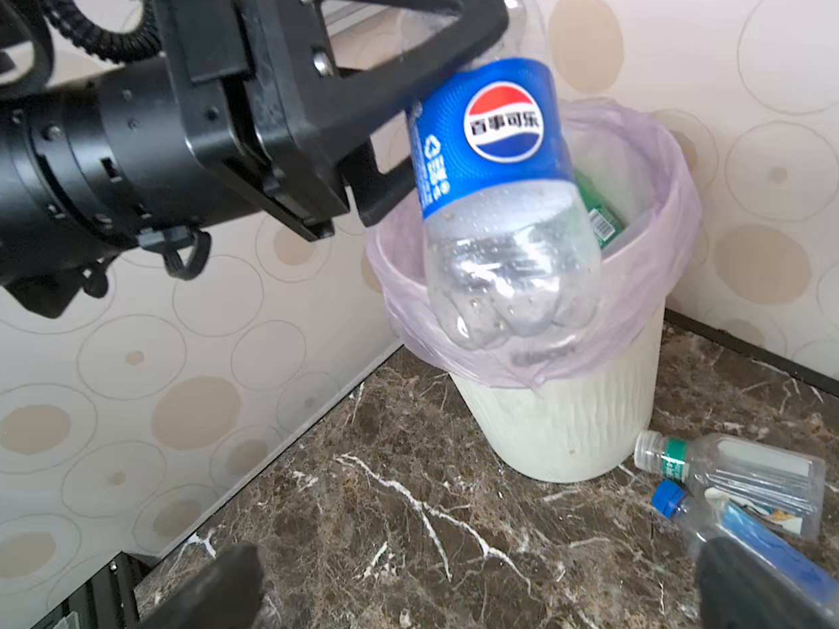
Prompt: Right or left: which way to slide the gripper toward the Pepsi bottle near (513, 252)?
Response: right

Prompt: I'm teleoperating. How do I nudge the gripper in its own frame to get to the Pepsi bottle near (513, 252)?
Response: 13 millimetres to the right / 36 millimetres up / 77 millimetres forward

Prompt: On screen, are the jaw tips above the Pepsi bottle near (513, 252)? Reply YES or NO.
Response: NO

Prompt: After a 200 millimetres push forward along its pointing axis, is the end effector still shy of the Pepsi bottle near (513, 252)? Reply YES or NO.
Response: NO

